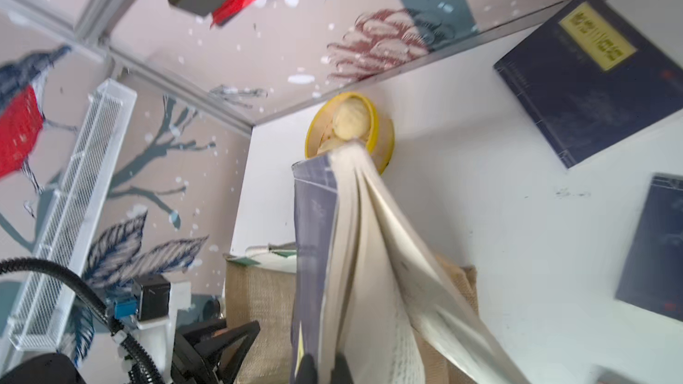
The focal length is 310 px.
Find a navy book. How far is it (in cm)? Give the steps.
Location: (594, 82)
Edges: (554, 15), (638, 130)
Span in pixels = √((638 - 554)² + (130 - 15)²) = 142 px
Actual span ≈ 17.9 cm
Distance = focal length × actual span / span in pixels = 310 × 17.9 / 142 = 39.1 cm
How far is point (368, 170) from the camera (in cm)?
10.9
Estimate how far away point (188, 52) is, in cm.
68.7
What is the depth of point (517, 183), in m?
0.415
